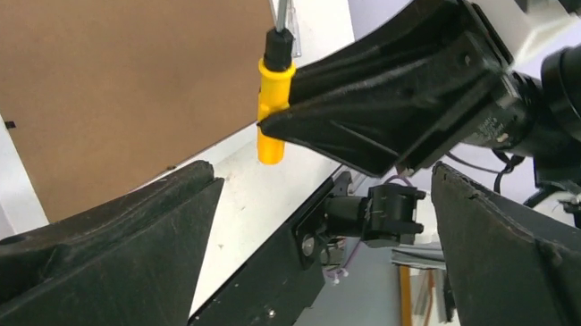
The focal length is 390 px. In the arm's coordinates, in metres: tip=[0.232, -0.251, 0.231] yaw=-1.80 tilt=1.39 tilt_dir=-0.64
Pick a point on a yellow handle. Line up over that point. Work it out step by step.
Yellow handle: pixel (274, 79)
Where the gripper would land: (34, 183)
Error right in the image ≈ 0.021 m
Error up in the image ≈ 0.049 m
Image right, in the arm's axes = (cos(yaw), sin(yaw)) = (cos(-1.80), sin(-1.80)) = (-0.227, -0.974)
Image up, in the arm's axes = (-sin(yaw), cos(yaw)) = (0.974, -0.227)
Move = error right * image right + error up * image up = 0.021 * (-0.227, -0.974) + 0.049 * (0.974, -0.227) = (0.043, -0.032) m
Goal = tip + move = (0.232, -0.251) + (0.043, -0.032) = (0.275, -0.283) m
Length of the move = sqrt(0.043^2 + (-0.032)^2) = 0.054 m
Lined up to begin with (within 0.02 m)? 0.054 >= 0.02, so no
